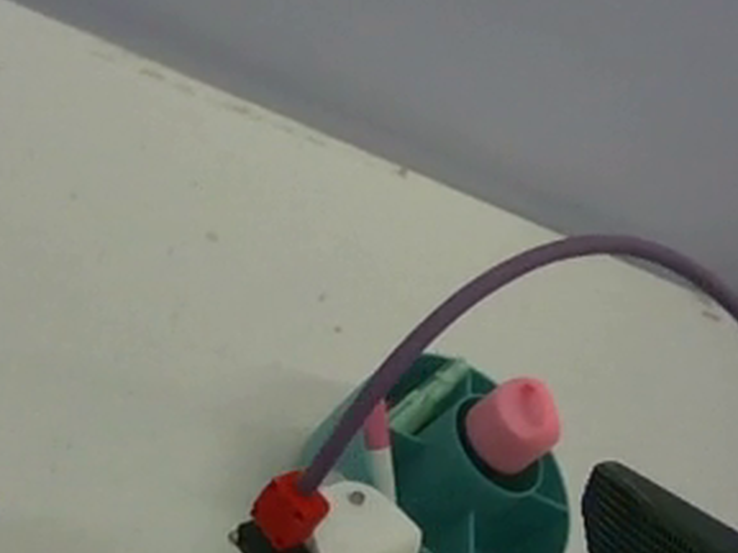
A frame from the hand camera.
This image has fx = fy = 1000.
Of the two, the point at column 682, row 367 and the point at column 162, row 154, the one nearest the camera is the point at column 162, row 154.
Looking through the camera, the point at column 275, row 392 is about 63.4 cm away.
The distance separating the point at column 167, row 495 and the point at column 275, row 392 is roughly 11.7 cm.
